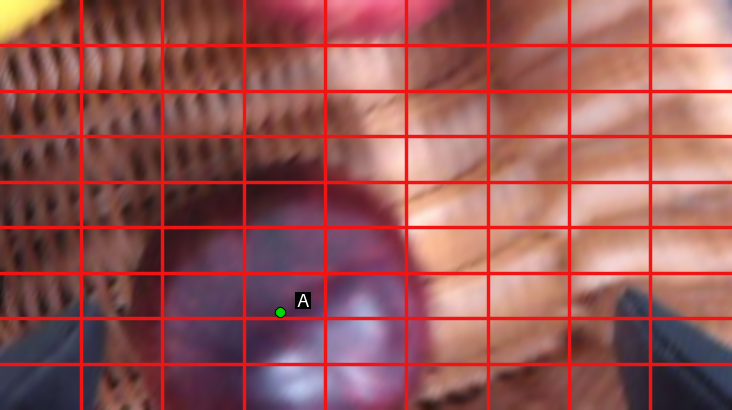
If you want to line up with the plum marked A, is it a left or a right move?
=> left
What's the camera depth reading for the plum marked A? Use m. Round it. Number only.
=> 0.15
